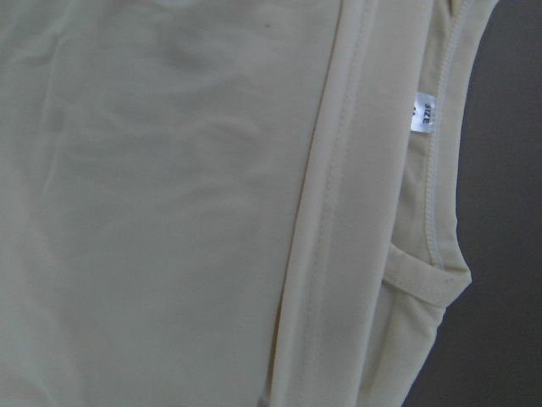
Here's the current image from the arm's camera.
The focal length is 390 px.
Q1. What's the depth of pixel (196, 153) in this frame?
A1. Roughly 18.6 centimetres.

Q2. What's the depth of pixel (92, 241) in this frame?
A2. Roughly 18.4 centimetres.

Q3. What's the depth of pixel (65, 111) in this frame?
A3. Roughly 19.3 centimetres.

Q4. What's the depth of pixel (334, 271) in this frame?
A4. Roughly 19.3 centimetres.

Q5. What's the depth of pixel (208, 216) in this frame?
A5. Roughly 18.8 centimetres.

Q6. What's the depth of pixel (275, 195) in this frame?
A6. Roughly 19.0 centimetres.

